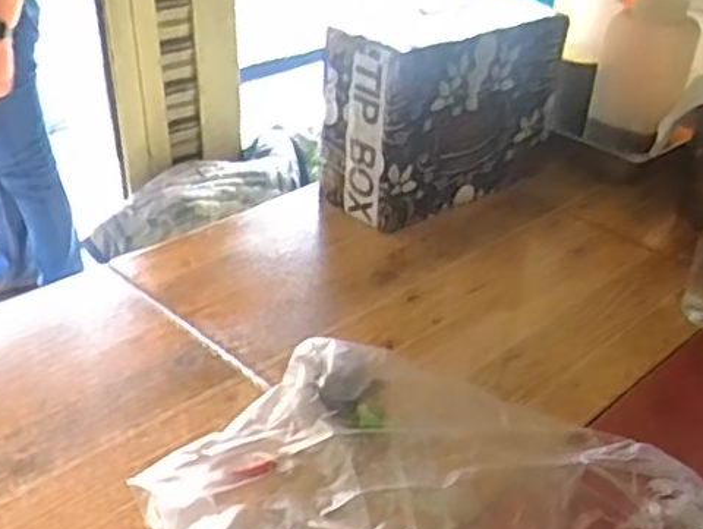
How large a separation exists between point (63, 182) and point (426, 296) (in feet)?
5.383

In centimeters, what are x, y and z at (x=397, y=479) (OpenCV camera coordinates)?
(2.9, 13.4, 50.6)

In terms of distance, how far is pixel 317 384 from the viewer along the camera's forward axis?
1.801 ft

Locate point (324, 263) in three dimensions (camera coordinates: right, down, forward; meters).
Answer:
(-0.024, -0.001, 0.758)

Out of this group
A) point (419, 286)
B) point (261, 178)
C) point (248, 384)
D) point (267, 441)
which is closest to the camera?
point (267, 441)

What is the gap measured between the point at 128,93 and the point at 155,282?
0.925 meters

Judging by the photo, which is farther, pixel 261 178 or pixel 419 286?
pixel 261 178

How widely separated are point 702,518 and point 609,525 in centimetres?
5.2

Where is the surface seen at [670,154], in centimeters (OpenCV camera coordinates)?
(33.3, -11.4, 86.6)

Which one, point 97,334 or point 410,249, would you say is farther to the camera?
point 410,249

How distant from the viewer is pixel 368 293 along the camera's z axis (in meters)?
0.710

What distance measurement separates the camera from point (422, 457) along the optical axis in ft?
1.702

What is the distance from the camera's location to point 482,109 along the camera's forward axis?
83.1 centimetres

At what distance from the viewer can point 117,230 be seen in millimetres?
1471

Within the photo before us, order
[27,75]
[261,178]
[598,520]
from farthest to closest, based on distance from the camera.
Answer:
1. [27,75]
2. [261,178]
3. [598,520]

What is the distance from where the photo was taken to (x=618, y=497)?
482 millimetres

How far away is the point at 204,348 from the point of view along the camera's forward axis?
631 mm

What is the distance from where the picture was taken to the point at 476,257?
2.627 ft

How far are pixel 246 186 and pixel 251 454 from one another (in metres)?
1.083

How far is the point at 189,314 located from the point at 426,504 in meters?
0.278

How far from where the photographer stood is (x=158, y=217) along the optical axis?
1.452 m

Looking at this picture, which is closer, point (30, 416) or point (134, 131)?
point (30, 416)

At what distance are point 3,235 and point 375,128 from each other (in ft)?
6.069
